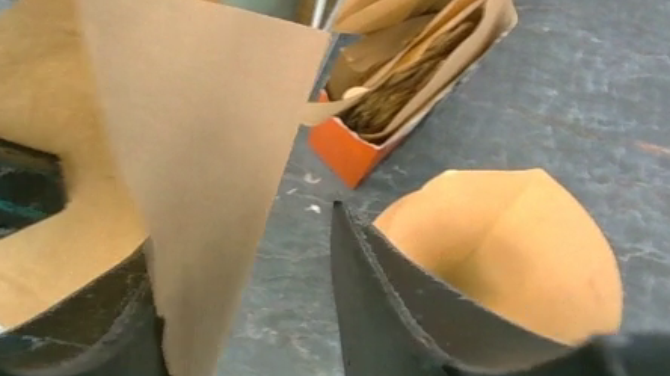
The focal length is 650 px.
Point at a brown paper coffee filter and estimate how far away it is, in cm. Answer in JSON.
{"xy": [492, 228], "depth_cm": 34.6}
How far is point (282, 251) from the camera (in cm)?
51.6
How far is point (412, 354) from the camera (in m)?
0.069
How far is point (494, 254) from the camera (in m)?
0.354
